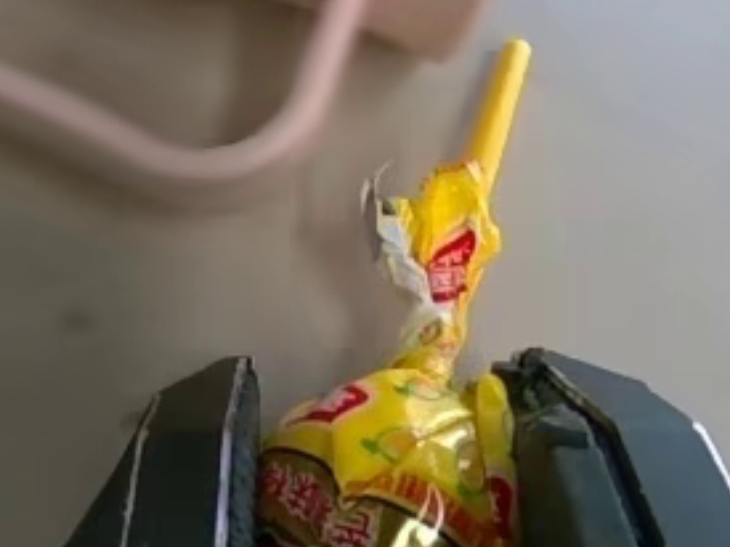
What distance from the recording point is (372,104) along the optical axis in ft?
0.438

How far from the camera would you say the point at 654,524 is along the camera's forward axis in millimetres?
69

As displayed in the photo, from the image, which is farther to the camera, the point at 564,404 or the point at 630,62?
the point at 630,62

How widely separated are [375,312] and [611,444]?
4.5 centimetres

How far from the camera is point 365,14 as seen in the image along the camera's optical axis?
0.123 metres

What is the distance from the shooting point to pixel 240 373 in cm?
8.9

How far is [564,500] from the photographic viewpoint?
73 millimetres

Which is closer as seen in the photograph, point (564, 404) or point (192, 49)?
point (564, 404)

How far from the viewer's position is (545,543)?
0.249 feet

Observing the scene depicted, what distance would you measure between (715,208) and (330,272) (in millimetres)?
48

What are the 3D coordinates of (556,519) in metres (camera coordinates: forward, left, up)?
(0.074, -0.013, -0.017)

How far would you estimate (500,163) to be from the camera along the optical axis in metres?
0.126

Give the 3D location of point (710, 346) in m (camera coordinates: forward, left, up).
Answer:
(0.121, -0.039, -0.008)

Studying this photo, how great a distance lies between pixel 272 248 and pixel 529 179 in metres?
0.032

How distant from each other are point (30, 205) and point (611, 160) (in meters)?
0.069

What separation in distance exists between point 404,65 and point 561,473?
7.6 cm

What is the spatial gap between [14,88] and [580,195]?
2.58 inches

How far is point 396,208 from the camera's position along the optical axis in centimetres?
11.0

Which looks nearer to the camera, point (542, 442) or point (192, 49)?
point (542, 442)

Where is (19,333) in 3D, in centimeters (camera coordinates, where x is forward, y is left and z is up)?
(10.6, 3.6, -0.6)

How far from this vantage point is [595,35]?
5.53 inches
